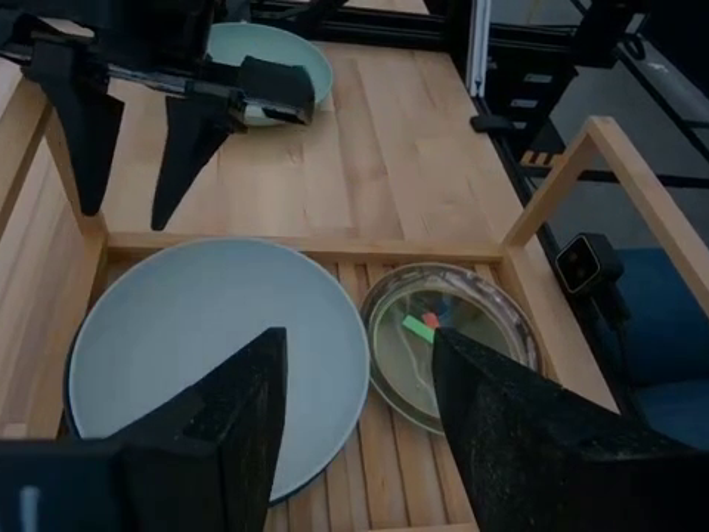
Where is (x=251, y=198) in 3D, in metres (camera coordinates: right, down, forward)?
(-0.104, -0.068, 0.476)

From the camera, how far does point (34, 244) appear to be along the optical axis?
38.9cm

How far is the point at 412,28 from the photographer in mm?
754

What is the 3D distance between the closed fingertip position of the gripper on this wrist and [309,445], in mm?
215

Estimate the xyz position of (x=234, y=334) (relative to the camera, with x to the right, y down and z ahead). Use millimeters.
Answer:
(-93, 53, 362)

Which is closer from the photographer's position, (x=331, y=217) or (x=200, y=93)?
(x=200, y=93)

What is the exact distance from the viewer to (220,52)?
2.012 feet

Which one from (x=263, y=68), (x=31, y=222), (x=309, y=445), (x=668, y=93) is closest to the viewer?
(x=263, y=68)

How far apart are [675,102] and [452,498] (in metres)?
3.37

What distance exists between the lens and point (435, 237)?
497 mm

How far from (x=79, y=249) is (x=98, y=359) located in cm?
13.7

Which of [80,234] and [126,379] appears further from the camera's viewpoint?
[80,234]

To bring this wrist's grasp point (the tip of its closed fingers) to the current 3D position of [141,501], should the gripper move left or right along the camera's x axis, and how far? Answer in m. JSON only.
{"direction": "left", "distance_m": 0.019}

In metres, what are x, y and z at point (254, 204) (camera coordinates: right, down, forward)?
(-0.100, -0.061, 0.470)

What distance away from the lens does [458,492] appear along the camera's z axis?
34.2cm

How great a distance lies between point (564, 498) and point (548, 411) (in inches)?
0.46

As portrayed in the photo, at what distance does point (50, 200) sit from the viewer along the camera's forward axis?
42.1cm

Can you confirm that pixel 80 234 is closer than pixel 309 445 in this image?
No

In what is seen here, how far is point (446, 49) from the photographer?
75.6cm

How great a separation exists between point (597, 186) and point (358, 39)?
177.7 cm

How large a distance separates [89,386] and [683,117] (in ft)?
10.95

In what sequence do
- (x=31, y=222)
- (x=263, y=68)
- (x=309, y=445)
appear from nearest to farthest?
(x=263, y=68) → (x=309, y=445) → (x=31, y=222)

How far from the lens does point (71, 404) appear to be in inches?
11.05

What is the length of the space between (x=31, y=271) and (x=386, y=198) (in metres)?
0.34

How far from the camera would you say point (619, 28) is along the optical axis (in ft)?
2.63

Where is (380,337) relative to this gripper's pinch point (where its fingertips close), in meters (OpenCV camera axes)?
(0.018, 0.039, 0.290)

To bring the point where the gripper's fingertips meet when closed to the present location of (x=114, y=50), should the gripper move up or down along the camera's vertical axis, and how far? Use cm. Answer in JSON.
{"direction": "up", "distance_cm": 13.1}
